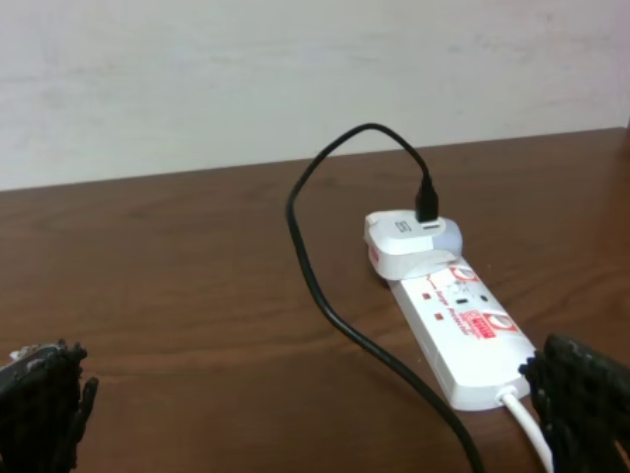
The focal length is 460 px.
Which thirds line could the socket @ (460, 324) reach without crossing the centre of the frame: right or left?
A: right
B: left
A
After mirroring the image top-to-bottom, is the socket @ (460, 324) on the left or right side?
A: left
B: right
B
